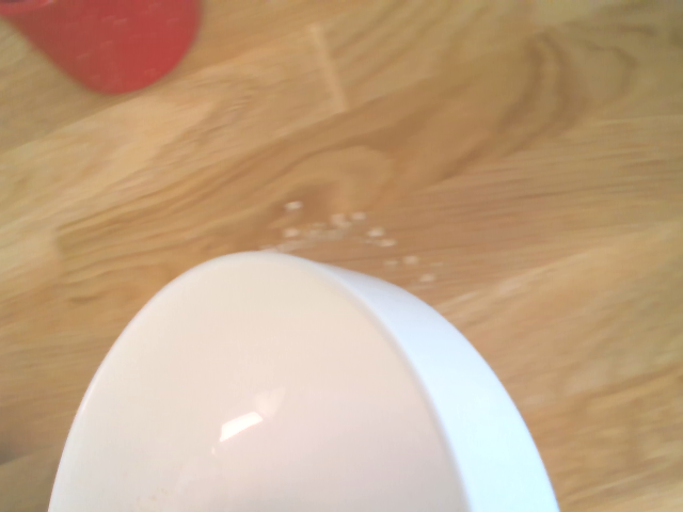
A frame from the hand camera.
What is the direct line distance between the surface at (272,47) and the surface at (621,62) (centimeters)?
Close to 15.8 cm.
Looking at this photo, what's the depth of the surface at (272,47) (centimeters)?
I'd estimate 31.5 cm.
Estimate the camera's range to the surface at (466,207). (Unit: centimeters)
About 27.4 cm from the camera.
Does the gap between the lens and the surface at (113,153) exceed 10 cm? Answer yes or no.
yes
